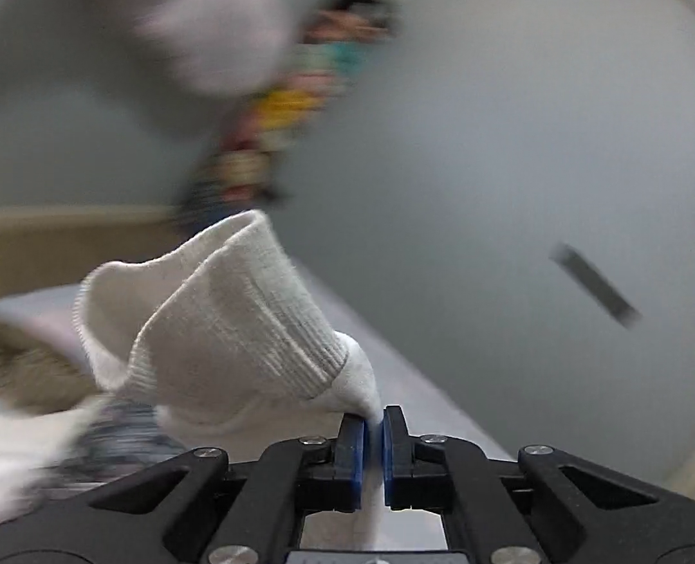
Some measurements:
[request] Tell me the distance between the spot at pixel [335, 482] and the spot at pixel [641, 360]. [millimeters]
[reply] 2083 mm
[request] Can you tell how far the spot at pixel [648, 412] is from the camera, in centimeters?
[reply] 172.9 cm
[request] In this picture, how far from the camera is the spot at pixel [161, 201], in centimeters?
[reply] 187.0 cm
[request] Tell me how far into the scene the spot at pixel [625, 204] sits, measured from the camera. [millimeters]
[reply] 1686 mm
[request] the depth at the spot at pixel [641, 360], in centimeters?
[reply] 173.4 cm
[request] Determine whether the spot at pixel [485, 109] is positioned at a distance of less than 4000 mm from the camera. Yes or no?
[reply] yes
